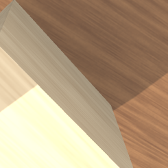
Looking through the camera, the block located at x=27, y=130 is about 7cm away.
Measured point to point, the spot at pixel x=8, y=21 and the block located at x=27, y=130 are 3cm apart.
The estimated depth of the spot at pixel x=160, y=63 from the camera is 12cm.
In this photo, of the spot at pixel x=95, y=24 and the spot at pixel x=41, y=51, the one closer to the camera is the spot at pixel x=41, y=51.
